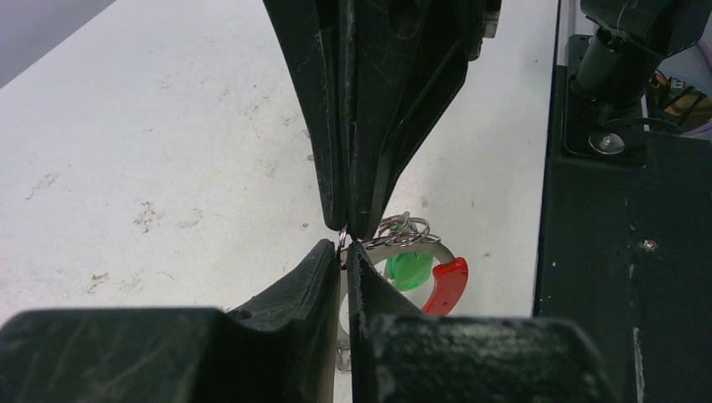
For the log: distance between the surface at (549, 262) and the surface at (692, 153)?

approx. 18.6 cm

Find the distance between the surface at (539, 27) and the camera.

approx. 46.4 cm

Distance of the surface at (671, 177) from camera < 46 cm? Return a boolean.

true

